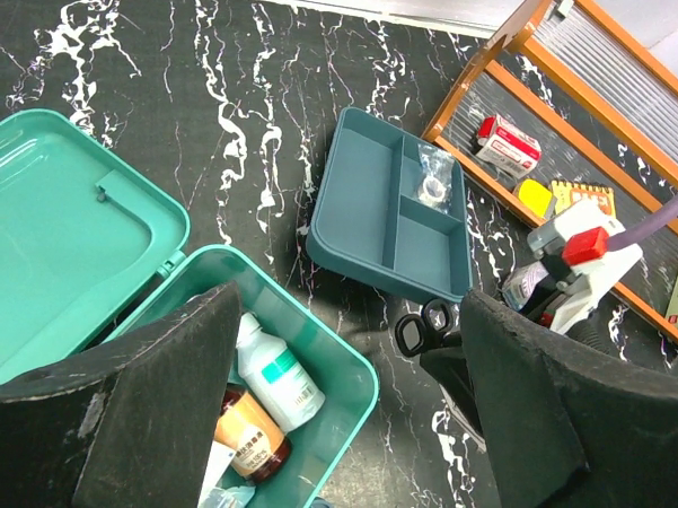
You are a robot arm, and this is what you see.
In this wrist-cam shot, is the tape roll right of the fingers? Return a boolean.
True
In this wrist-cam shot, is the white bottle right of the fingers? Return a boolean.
False
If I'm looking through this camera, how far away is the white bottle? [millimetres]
351 millimeters
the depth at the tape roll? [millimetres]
501 millimeters
